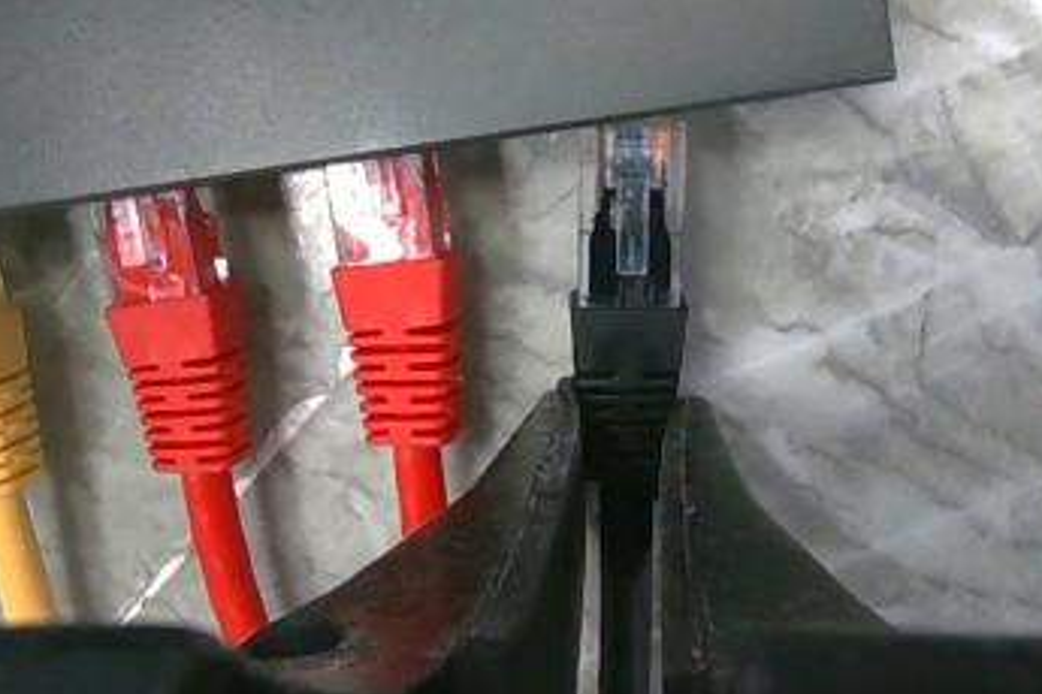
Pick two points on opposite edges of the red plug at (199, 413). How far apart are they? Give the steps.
Physical size ≈ 1.2 cm
Edge pixels: (145, 431), (246, 399)
Size in the image = √((246 − 145)² + (431 − 399)²) = 106 px
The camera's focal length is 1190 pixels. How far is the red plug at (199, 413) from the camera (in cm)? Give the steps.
Distance from the camera = focal length × physical size ÷ size in the image = 1190 × 1.2 ÷ 106 = 13.5 cm
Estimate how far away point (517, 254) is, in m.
0.150
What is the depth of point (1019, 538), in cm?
15.1
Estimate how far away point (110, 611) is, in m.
0.162
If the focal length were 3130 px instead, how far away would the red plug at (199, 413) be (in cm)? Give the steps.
Distance from the camera = focal length × physical size ÷ size in the image = 3130 × 1.2 ÷ 106 = 35.4 cm
